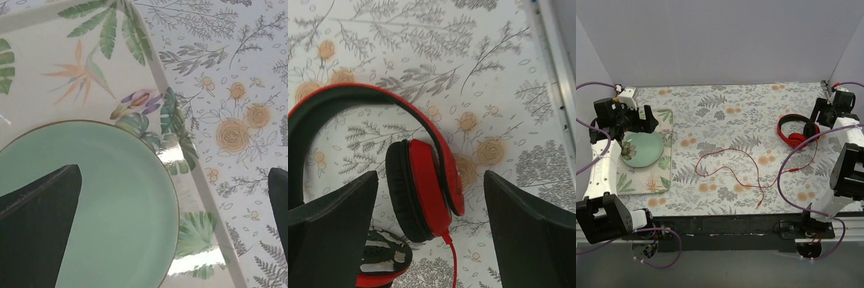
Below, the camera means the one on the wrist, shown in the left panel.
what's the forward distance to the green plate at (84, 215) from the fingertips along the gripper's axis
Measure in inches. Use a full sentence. In the gripper's forward direction, the gap from the tips to the green plate at (84, 215) measures 2.5 in.
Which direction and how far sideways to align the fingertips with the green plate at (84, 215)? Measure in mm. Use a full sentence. The side offset from the fingertips to the green plate at (84, 215) works out to 90 mm left.
